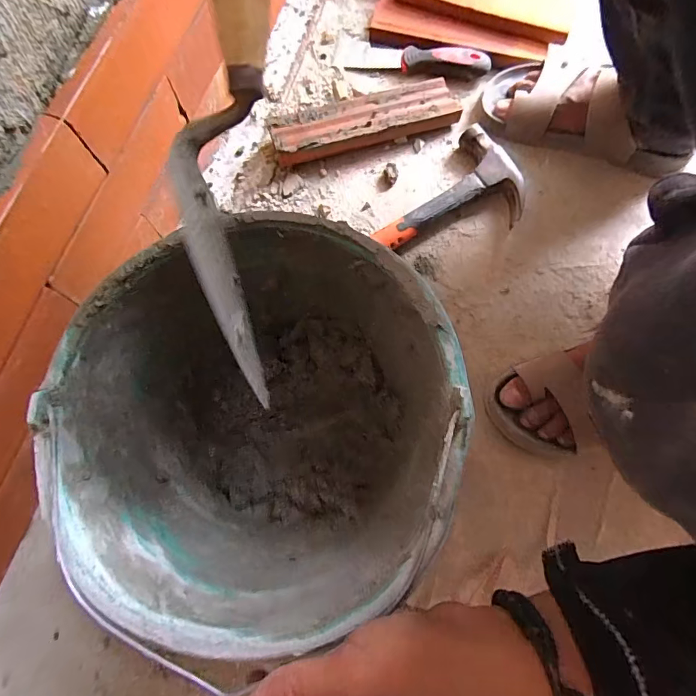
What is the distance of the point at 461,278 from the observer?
1.551 feet

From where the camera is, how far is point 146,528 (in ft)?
0.956

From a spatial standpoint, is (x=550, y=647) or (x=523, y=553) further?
(x=523, y=553)

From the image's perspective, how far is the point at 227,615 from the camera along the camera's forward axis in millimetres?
247

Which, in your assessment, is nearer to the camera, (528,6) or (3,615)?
(3,615)

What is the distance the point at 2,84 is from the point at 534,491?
21.71 inches

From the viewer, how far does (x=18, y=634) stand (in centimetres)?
39.4

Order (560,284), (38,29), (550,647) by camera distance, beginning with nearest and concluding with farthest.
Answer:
(550,647) → (38,29) → (560,284)

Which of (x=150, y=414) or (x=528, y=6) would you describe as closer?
(x=150, y=414)

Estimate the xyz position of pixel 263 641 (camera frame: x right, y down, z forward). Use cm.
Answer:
(-4.6, 16.1, 22.9)

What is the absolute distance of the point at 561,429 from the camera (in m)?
0.404

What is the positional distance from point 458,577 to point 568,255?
0.366 m

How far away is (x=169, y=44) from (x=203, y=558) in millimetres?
452

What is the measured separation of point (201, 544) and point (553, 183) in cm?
54.2

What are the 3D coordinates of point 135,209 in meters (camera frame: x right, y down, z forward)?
(-0.216, -0.140, 0.424)

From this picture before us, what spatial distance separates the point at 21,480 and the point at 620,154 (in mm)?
735

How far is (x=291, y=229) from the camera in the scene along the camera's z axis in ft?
0.963

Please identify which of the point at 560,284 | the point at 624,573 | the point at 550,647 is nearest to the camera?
the point at 550,647

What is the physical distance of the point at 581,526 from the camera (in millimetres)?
428

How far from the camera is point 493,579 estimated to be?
0.401 metres

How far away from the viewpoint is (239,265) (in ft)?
1.069

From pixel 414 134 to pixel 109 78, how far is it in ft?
1.076

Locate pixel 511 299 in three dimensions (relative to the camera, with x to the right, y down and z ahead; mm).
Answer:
(182, -54, 467)
